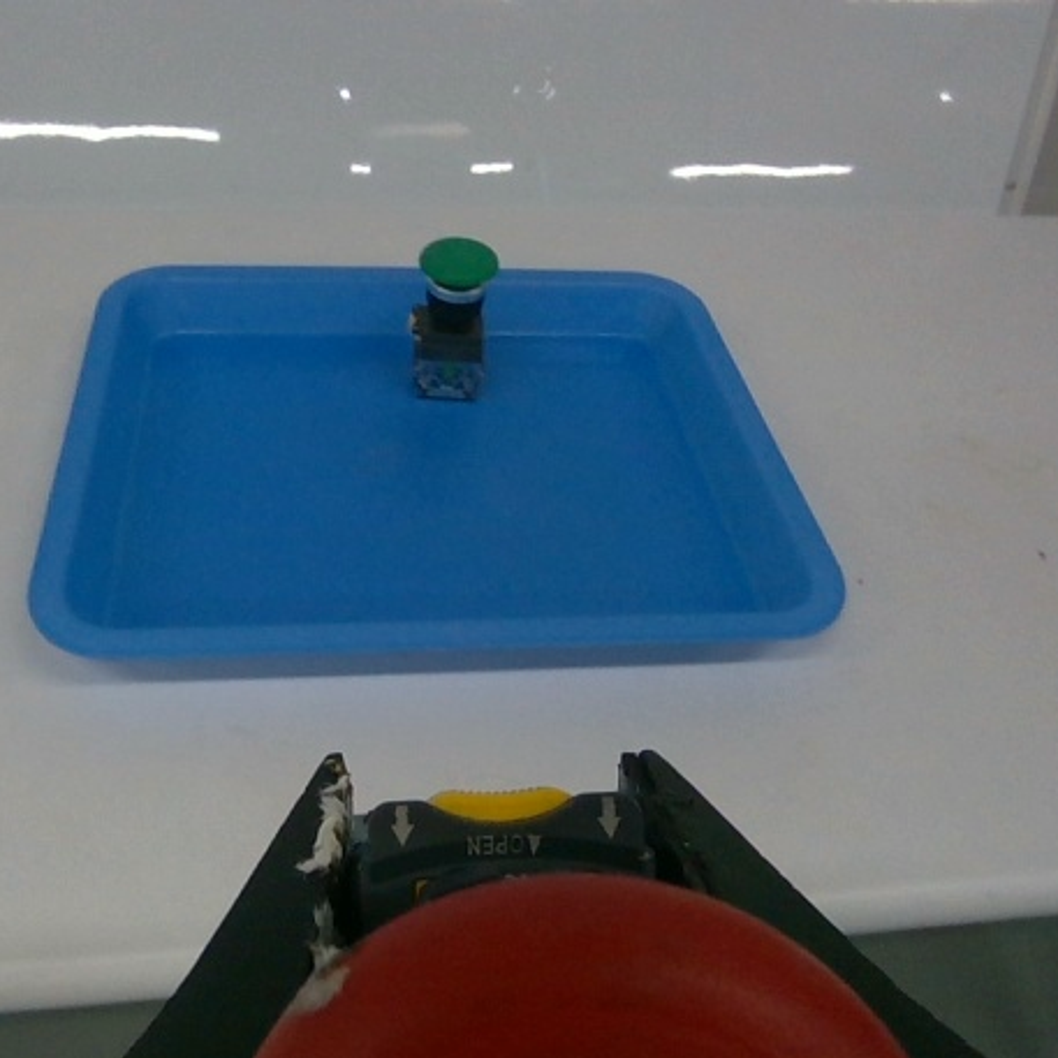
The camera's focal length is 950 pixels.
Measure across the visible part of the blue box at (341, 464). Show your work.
Actual span: about 32.3 cm
Edge pixels: (59, 464), (785, 464)
Apparent span = 785 - 59 = 726 px
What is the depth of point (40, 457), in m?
0.45
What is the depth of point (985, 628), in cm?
41.6
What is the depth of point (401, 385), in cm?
49.4
